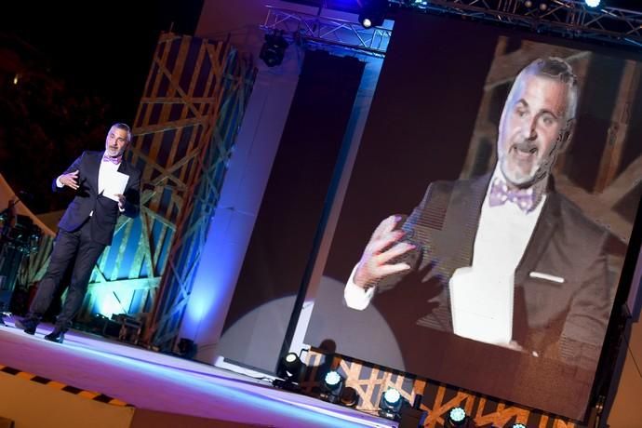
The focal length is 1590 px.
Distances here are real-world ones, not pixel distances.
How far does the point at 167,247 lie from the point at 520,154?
4562mm

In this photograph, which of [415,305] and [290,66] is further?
[290,66]

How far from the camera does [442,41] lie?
17.6 metres

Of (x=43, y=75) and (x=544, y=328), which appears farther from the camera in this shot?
(x=43, y=75)

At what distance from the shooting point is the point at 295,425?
819 centimetres

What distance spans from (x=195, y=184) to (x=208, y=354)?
2.02m

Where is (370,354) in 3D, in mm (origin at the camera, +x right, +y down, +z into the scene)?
(523, 1472, 16703)

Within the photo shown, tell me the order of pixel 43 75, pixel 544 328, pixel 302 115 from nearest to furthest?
pixel 544 328, pixel 302 115, pixel 43 75

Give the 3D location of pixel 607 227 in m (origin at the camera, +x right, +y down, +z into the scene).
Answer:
(2.92, 0.14, 16.20)

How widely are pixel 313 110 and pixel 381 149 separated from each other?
1.66 m

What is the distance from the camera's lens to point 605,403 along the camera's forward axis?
16.0m

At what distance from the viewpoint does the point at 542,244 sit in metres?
16.3

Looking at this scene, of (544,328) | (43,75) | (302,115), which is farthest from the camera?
(43,75)

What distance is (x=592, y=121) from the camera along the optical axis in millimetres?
16625

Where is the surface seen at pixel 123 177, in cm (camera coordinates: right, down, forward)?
(-143, -27, 1147)

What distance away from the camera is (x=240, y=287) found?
1848 cm

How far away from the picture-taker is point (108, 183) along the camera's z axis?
11.4m

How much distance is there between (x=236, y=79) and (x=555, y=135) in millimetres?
4455

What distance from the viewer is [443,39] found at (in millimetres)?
17625

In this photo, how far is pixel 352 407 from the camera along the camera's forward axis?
1686 centimetres

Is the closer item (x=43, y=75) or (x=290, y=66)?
(x=290, y=66)

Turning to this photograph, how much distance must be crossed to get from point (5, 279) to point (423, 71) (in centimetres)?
586

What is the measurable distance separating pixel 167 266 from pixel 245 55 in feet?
9.81
